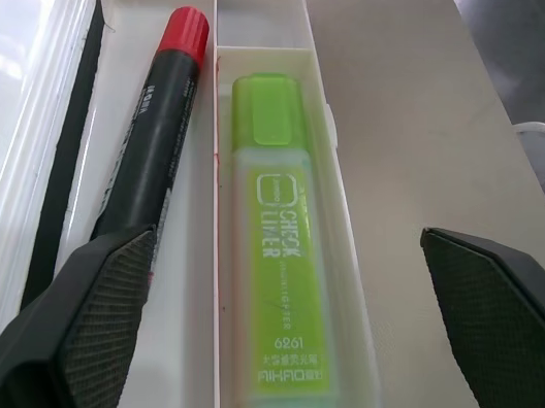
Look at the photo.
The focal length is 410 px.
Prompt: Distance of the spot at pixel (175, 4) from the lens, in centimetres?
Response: 18.1

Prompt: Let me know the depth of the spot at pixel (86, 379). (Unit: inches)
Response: 2.4

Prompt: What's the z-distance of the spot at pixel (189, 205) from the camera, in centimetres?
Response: 14.7

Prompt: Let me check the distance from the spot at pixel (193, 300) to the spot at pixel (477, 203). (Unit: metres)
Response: 0.120

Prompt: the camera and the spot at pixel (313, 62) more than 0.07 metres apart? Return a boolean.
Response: True

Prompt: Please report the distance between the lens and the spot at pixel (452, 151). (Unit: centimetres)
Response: 18.1

